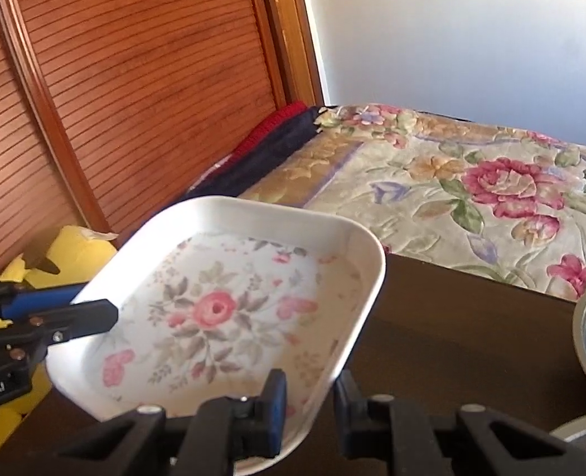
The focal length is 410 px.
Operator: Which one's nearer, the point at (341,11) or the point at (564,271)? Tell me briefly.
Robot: The closer one is the point at (564,271).
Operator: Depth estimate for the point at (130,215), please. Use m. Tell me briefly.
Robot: The point at (130,215) sits about 0.906 m away.
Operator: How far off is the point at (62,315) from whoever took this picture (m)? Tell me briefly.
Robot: It's about 0.175 m away.
